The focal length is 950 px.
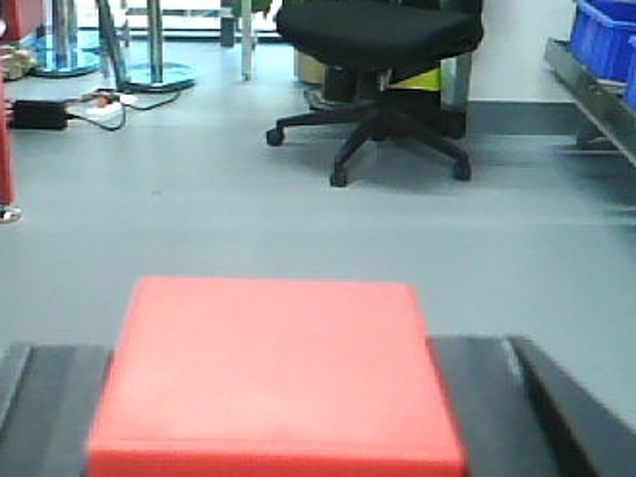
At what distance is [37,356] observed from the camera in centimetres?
10.1

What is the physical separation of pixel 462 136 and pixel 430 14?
498 mm

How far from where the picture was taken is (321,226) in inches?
96.74

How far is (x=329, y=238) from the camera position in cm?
240.1

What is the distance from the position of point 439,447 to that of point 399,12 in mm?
2778

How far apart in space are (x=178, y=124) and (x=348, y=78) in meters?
0.615

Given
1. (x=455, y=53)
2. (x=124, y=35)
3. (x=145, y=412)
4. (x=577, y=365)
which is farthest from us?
(x=124, y=35)

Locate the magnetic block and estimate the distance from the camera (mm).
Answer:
[277,454], 82 mm

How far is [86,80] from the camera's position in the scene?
361.3cm

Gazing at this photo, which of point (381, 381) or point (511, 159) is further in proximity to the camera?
point (511, 159)

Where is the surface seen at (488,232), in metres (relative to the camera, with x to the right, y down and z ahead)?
(0.428, -0.018, 2.442)

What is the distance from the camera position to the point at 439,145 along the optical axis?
2.772 meters

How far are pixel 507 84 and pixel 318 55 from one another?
0.756m

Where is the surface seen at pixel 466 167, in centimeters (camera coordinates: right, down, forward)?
(42.6, -20.7, 274.4)

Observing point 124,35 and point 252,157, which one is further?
point 124,35

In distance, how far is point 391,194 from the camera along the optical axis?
104.53 inches

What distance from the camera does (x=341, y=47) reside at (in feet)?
8.316

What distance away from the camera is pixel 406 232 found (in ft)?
7.982
